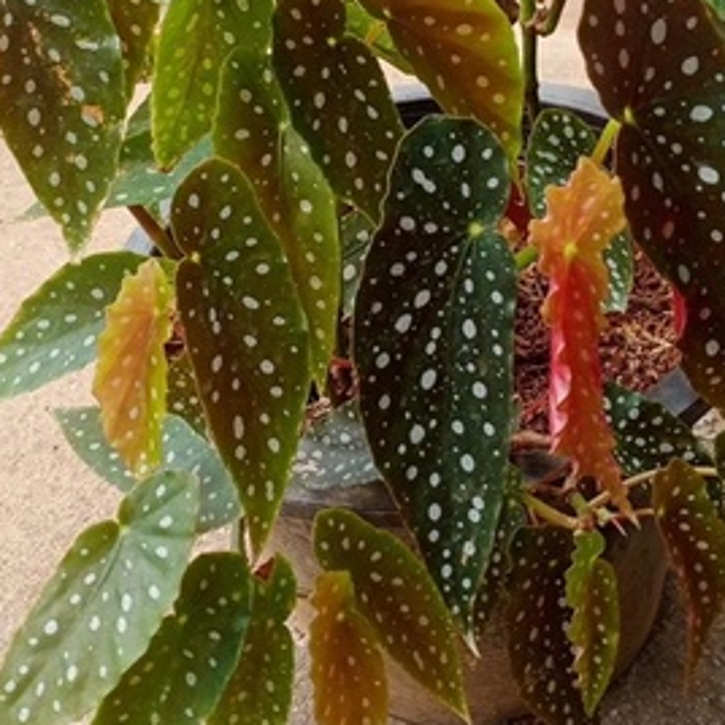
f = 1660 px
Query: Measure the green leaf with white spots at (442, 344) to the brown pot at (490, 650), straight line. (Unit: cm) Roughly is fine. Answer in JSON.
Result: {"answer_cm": 32}
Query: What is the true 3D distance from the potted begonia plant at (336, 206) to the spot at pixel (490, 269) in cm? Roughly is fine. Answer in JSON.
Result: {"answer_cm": 10}
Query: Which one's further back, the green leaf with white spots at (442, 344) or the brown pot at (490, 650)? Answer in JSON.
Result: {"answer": "brown pot"}
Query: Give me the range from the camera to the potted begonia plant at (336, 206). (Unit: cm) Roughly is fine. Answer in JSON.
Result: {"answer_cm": 94}
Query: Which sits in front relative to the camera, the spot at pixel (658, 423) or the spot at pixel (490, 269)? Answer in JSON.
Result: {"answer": "spot at pixel (490, 269)"}
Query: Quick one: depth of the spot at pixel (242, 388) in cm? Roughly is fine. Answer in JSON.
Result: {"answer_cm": 85}
